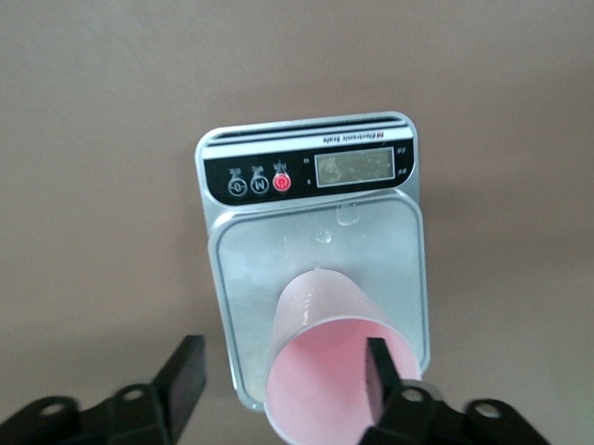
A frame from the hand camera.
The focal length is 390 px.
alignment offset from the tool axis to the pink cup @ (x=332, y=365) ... Right 2.3 cm / down 3.6 cm.
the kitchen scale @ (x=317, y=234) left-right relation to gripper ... Right.
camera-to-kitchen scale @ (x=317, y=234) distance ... 25.6 cm.
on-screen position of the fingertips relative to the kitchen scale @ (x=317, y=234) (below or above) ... Below.
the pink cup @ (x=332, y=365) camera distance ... 22.9 cm.
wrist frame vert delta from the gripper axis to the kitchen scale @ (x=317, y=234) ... Up 3.6 cm.
